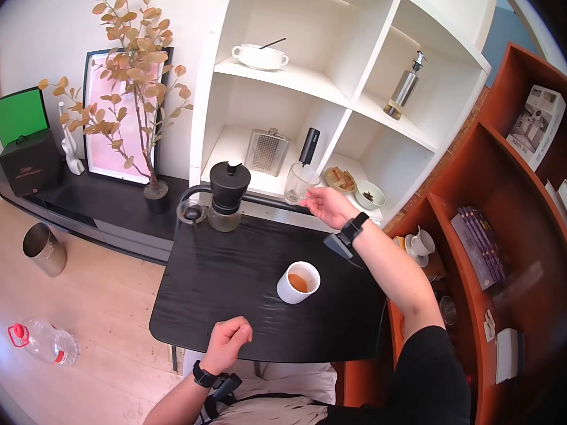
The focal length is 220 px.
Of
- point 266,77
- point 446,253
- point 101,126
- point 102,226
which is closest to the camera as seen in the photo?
point 266,77

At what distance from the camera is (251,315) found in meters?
0.45

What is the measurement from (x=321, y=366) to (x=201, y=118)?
76.8 centimetres

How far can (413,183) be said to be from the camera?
2.136 feet

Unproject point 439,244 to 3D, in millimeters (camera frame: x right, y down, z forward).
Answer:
(608, 128, 680)

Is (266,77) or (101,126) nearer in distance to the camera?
(266,77)

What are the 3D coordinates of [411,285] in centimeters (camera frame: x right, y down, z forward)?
(23.4, 13.2, 32.9)

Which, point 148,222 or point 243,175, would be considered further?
point 148,222

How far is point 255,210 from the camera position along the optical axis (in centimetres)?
109.4

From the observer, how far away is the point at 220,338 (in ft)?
1.07

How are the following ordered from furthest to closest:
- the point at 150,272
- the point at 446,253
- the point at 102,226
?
the point at 150,272
the point at 102,226
the point at 446,253

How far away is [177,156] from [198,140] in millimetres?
416

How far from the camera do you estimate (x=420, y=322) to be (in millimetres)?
274

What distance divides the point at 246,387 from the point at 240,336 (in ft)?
0.89

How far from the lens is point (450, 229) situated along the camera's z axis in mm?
501

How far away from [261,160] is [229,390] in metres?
0.65

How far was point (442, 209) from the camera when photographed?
0.56 m

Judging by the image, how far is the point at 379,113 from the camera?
539 mm

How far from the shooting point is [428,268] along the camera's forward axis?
0.67 metres

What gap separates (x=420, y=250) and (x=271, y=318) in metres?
0.55

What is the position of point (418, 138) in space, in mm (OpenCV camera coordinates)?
(414, -220, 540)

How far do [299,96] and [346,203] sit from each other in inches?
20.48
